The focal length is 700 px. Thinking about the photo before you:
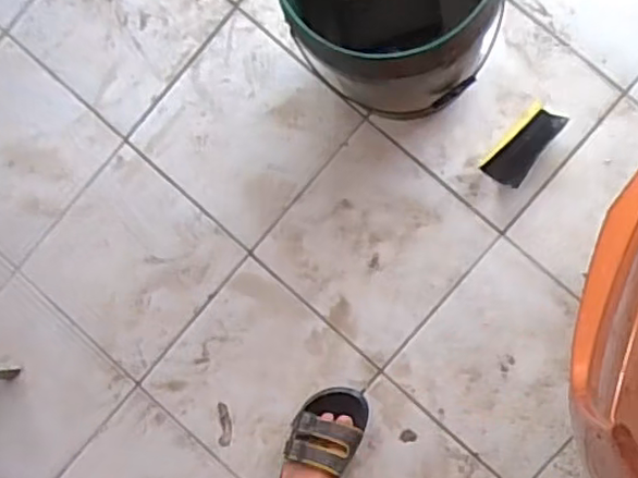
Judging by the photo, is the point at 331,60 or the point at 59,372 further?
the point at 59,372

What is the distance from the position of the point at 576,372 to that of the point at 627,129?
57.6 centimetres

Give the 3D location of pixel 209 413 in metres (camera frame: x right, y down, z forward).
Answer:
(-0.184, 0.302, 1.196)

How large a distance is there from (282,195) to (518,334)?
18.09 inches

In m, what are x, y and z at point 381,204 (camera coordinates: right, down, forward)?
(0.109, -0.055, 1.176)

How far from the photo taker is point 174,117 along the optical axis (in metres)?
1.26

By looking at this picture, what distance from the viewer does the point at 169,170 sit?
1.25 meters

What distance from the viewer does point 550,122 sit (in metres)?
1.11

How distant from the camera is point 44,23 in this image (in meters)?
1.33

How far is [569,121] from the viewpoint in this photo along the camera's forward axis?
1.11m

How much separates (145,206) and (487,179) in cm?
59.0

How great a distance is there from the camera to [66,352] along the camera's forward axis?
125.8cm

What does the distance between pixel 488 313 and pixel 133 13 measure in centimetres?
81.0

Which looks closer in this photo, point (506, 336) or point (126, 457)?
point (506, 336)

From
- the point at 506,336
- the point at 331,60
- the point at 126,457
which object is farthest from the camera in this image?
the point at 126,457

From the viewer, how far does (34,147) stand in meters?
1.31

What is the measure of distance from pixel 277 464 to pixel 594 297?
0.67 meters

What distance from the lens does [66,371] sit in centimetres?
125.9

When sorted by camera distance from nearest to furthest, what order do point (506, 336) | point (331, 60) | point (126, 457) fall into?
1. point (331, 60)
2. point (506, 336)
3. point (126, 457)

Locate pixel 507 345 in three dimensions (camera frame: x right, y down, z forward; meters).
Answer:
(0.312, 0.176, 1.108)

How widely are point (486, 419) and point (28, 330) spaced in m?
0.81

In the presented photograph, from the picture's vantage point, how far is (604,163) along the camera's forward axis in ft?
3.63

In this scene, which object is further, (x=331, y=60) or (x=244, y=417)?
(x=244, y=417)
